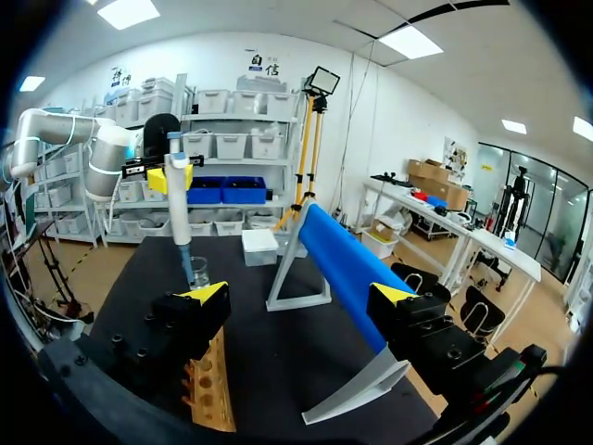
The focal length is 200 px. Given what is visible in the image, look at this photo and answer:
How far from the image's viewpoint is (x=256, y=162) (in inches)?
66.87

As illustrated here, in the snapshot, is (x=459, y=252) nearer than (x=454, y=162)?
Yes

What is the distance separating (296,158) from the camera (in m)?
1.812

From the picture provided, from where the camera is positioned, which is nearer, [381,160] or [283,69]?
[283,69]

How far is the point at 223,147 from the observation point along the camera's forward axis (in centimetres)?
153.6

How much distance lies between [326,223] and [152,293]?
0.490 m

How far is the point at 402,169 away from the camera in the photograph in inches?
115.08

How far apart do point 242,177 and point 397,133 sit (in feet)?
7.970

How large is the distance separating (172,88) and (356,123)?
2337 millimetres

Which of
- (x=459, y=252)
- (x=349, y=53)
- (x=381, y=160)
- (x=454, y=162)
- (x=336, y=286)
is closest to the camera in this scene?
(x=336, y=286)

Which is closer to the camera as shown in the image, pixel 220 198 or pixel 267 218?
pixel 220 198

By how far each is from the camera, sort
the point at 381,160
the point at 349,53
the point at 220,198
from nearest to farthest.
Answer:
the point at 220,198, the point at 349,53, the point at 381,160

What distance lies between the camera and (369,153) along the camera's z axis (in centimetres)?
264.2

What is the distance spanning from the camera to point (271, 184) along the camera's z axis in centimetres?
237.8

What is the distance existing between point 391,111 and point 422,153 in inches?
40.75

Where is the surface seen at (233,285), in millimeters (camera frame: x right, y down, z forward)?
(-184, 189, 495)

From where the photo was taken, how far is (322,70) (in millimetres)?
1272

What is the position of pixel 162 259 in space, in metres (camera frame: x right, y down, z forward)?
(-0.468, 0.144, 0.531)

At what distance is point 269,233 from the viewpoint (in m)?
0.666

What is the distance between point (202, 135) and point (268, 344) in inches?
64.92

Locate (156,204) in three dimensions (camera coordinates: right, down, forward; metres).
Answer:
(-1.434, -0.122, 1.552)

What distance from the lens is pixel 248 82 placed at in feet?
5.996

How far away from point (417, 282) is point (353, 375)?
882mm
